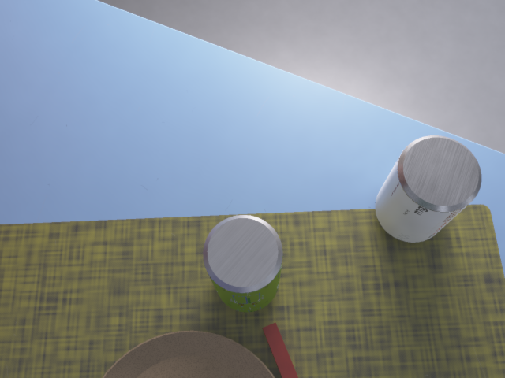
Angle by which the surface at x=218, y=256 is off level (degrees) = 0
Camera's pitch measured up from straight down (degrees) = 21
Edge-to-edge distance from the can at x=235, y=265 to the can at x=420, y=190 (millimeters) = 120
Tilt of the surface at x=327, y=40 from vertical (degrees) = 90
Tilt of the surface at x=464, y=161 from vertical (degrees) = 90
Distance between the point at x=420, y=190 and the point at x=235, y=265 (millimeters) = 174
